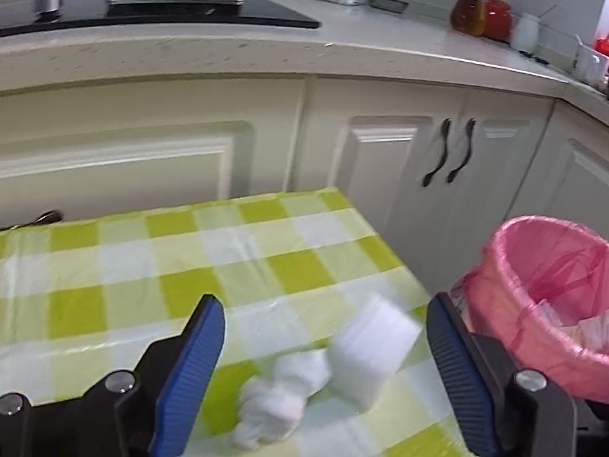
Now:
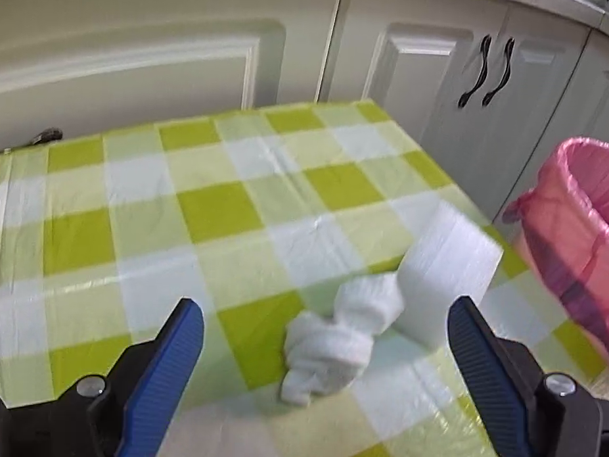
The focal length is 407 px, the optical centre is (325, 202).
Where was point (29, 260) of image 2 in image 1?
[38, 325]
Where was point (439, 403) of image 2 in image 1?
[367, 453]
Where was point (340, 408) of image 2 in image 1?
[283, 452]
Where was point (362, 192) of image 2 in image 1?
[315, 277]
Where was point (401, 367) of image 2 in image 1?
[335, 423]
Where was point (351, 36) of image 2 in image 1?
[314, 131]
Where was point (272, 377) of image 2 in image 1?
[228, 427]
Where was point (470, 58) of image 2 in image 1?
[431, 141]
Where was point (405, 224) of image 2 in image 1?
[352, 304]
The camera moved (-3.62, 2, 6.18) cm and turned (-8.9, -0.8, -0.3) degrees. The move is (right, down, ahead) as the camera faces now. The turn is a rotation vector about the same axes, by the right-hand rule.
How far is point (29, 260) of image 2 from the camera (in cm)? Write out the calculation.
Match in image 1: (38, 325)
Lens distortion: too large to triangulate
Estimated depth ~ 23.2 cm
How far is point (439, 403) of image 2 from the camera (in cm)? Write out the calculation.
Match in image 1: (367, 453)
Lens distortion: too large to triangulate
Estimated depth ~ 22.2 cm
